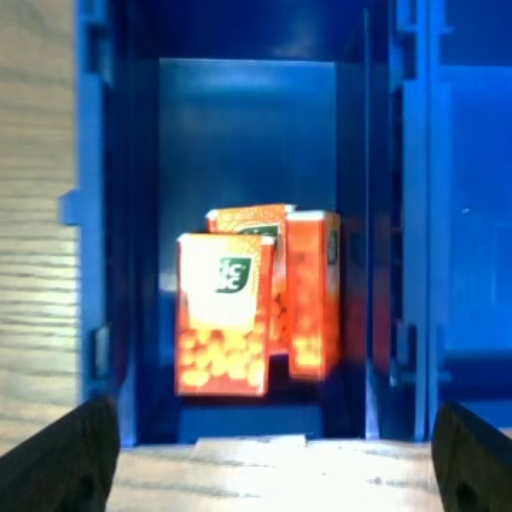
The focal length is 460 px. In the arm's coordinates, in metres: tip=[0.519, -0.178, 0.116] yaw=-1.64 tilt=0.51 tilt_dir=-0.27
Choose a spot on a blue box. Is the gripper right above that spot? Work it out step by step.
Blue box: at (472, 123)
Going straight down, the gripper lands at: (247, 356)
Error right in the picture: about 0.105 m
Error up in the picture: about 0.106 m
Picture right, in the arm's axes = (cos(yaw), sin(yaw)) = (cos(-1.64), sin(-1.64)) = (-0.069, -0.998)
Picture up, in the arm's axes = (-sin(yaw), cos(yaw)) = (0.998, -0.069)
Move = error right * picture right + error up * picture up = 0.105 * (-0.069, -0.998) + 0.106 * (0.998, -0.069) = (0.099, -0.112) m
New position = tip + move = (0.519, -0.178) + (0.099, -0.112) = (0.618, -0.290) m
Length of the move = sqrt(0.099^2 + (-0.112)^2) = 0.149 m
Lined up (within 0.02 m)? 0.149 >= 0.02, so no
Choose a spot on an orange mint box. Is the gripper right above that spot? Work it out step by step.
Orange mint box: at (245, 219)
Going straight down, the gripper lands at: (247, 356)
Error right in the picture: about -0.002 m
Error up in the picture: about 0.054 m
Picture right, in the arm's axes = (cos(yaw), sin(yaw)) = (cos(-1.64), sin(-1.64)) = (-0.069, -0.998)
Picture up, in the arm's axes = (-sin(yaw), cos(yaw)) = (0.998, -0.069)
Move = error right * picture right + error up * picture up = -0.002 * (-0.069, -0.998) + 0.054 * (0.998, -0.069) = (0.054, -0.002) m
New position = tip + move = (0.519, -0.178) + (0.054, -0.002) = (0.573, -0.180) m
Length of the move = sqrt(0.054^2 + (-0.002)^2) = 0.054 m
Lined up (within 0.02 m)? 0.054 >= 0.02, so no
